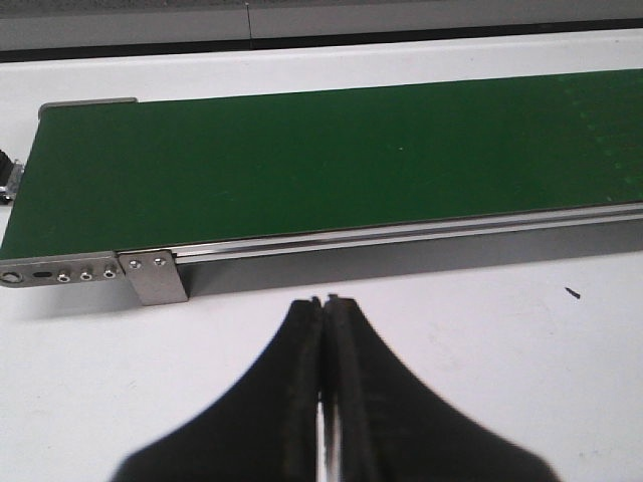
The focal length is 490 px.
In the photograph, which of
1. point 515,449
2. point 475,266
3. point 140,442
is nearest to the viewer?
point 515,449

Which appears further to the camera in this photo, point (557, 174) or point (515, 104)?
point (515, 104)

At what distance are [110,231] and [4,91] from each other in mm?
305

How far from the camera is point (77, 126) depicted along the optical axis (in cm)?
39.3

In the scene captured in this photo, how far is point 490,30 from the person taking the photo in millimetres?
607

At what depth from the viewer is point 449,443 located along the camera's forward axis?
0.207ft

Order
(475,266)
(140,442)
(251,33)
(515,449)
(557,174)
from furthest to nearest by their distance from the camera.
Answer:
(251,33) → (475,266) → (557,174) → (140,442) → (515,449)

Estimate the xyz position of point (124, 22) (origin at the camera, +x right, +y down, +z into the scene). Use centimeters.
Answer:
(-21.6, -21.4, 54.1)

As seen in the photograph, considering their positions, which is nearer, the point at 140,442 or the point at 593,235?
the point at 140,442

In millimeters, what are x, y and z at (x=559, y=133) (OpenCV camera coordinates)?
(189, -69, 397)

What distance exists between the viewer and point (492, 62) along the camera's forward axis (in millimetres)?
573

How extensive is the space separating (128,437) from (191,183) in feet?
0.570

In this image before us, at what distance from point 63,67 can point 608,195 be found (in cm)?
54.7

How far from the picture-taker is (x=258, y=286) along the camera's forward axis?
0.387 meters

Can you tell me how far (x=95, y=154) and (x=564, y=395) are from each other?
0.380m

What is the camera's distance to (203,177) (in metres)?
0.364

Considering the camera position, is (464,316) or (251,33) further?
(251,33)

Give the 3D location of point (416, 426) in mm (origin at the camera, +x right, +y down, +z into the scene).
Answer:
(13, 28, 67)

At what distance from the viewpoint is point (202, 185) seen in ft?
1.177

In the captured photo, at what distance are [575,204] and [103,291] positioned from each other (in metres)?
0.355

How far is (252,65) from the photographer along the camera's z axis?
559 millimetres

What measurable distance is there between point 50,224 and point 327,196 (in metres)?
0.188

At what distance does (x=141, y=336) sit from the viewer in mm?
360
